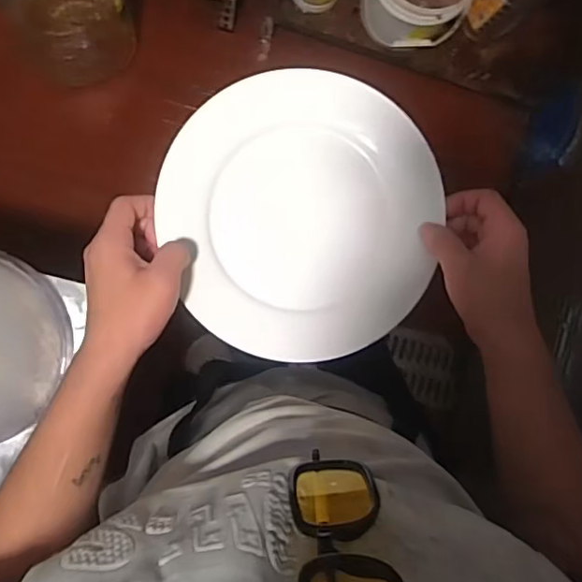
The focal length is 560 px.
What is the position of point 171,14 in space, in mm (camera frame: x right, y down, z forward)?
(-306, -702, 1460)

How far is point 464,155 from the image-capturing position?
128.1 centimetres

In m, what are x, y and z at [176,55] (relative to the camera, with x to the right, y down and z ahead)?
(-0.310, -0.629, 1.531)

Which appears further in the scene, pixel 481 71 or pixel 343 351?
pixel 481 71

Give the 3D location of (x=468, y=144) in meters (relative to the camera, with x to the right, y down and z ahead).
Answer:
(0.401, -0.330, 1.306)

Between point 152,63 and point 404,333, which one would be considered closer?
point 404,333

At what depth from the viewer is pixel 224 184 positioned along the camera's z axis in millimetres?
499

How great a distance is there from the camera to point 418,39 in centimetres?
140.6

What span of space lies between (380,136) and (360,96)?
0.037m

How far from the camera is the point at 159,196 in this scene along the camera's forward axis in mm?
484

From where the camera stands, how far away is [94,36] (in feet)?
4.764

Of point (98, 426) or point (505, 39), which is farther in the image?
point (505, 39)

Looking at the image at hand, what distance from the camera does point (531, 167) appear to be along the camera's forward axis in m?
1.359

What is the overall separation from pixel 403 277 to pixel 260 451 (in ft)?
0.718

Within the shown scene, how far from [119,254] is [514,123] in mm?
1261

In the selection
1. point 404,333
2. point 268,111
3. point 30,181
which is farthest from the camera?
point 30,181

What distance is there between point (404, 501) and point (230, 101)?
353mm

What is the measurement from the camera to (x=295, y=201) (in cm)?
51.1

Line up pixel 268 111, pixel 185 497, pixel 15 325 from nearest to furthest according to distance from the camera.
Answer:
pixel 185 497 < pixel 268 111 < pixel 15 325

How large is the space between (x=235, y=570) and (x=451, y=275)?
0.303 metres

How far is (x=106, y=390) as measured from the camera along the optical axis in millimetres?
420

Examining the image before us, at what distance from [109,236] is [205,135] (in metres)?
0.126

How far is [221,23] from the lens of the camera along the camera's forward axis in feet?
4.904
